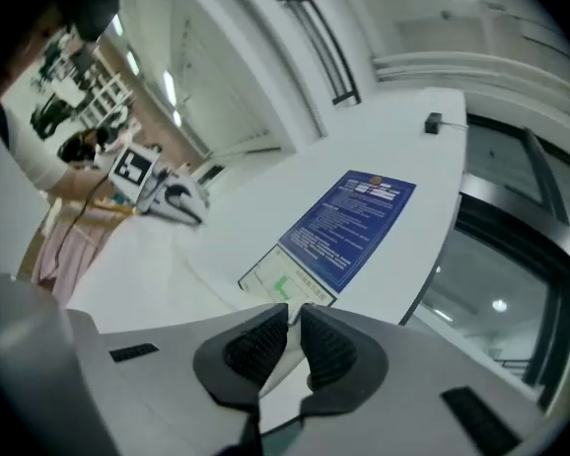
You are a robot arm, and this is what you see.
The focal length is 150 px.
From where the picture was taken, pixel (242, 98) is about 1.423 m away.
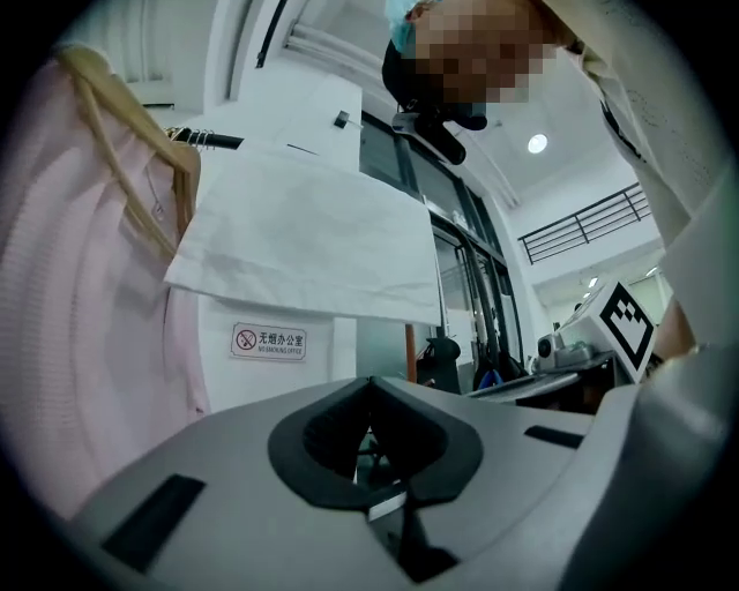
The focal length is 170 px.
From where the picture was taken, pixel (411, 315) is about 0.272 m away.
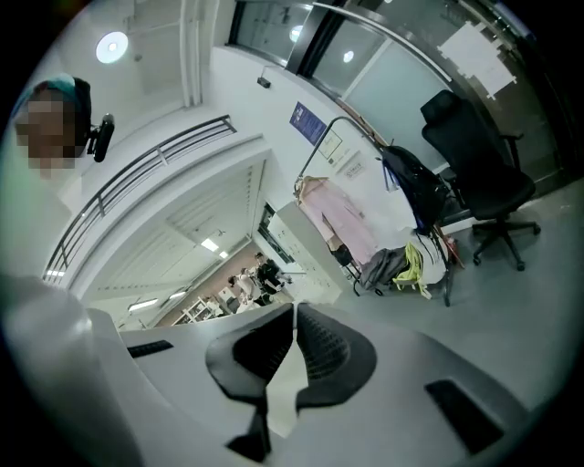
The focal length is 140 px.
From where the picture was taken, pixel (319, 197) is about 1.326 m away.
